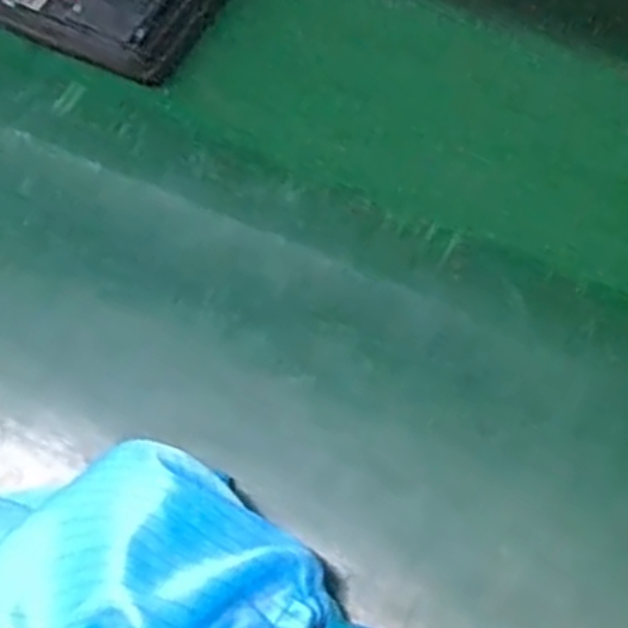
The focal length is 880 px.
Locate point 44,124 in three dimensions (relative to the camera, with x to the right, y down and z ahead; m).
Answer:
(-0.127, -0.092, 0.437)

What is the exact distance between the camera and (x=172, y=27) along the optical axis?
44.1cm

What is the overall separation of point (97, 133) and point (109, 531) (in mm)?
217

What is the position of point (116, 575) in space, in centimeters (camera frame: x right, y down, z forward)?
(-5.5, 7.4, 26.6)

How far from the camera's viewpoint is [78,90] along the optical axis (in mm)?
439

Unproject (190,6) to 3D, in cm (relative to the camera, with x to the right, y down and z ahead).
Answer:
(-6.0, -15.5, 44.4)

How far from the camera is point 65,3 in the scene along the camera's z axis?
1.458 feet

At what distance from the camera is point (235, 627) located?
0.919 ft

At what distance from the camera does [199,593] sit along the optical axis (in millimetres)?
268

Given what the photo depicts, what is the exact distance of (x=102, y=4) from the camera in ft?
1.447

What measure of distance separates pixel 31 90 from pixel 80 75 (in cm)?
2.7

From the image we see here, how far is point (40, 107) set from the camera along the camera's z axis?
44.2cm

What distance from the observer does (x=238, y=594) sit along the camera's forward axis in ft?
0.934

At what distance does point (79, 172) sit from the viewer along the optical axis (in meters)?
0.424

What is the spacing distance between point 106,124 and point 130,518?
215 mm
